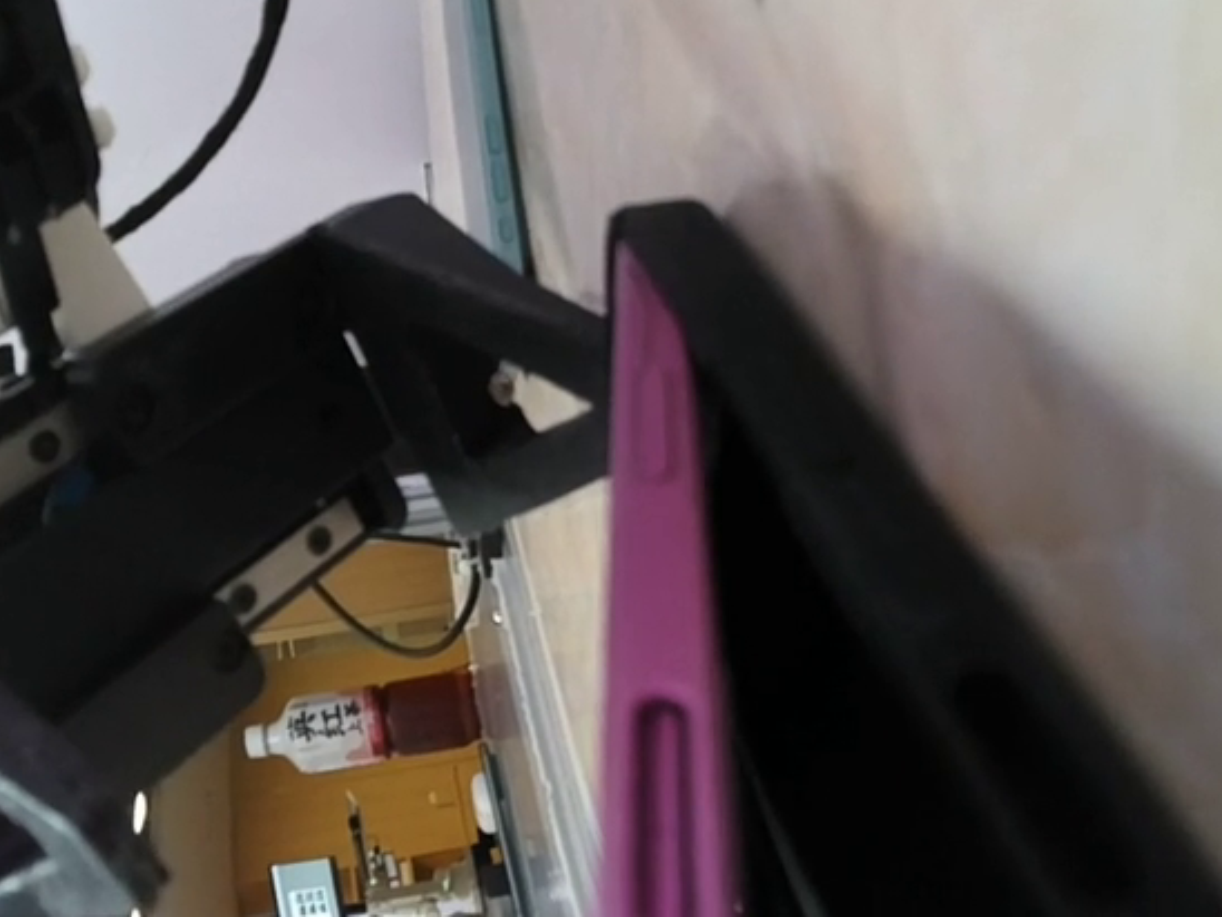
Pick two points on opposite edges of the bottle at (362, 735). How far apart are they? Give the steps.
Actual span ≈ 7.3 cm
Endpoints: (355, 689), (367, 764)
Span in the image = √((367 − 355)² + (764 − 689)²) = 76 px
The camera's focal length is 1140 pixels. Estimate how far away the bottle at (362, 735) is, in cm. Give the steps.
Depth = focal length × actual span / span in the image = 1140 × 7.3 / 76 = 109.5 cm
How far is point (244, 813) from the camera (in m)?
5.534
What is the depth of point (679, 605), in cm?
7.6
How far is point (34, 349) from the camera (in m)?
0.184
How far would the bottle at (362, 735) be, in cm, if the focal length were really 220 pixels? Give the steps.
Depth = focal length × actual span / span in the image = 220 × 7.3 / 76 = 21.1 cm
